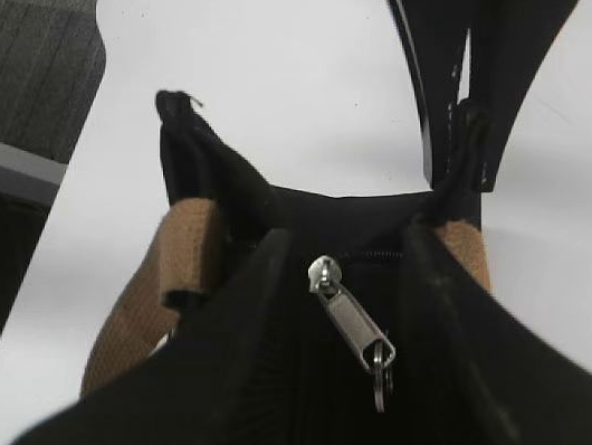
How big is the gap between the gripper tips and the bag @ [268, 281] (cm)? Answer: 3.2 cm
